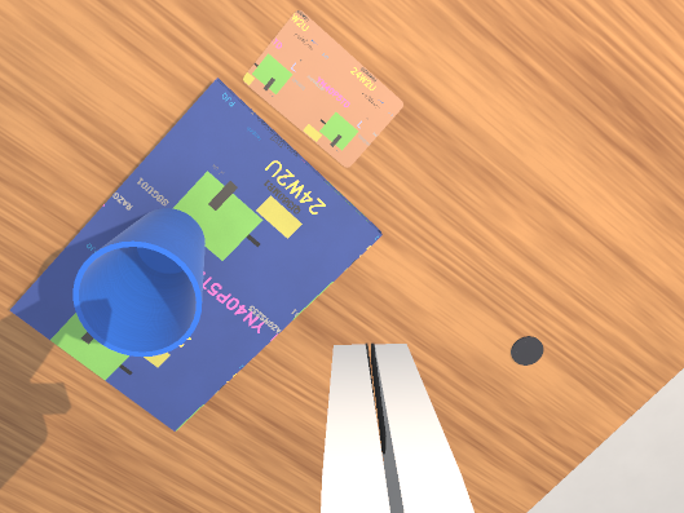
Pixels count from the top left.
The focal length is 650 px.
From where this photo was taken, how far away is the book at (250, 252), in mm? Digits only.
421
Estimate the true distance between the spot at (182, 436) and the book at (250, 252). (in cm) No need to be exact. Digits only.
16
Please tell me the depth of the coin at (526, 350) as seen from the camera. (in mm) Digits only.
470
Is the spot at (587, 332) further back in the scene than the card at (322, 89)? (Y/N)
Y
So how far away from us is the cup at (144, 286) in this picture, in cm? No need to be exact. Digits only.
40
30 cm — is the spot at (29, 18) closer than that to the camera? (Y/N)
N
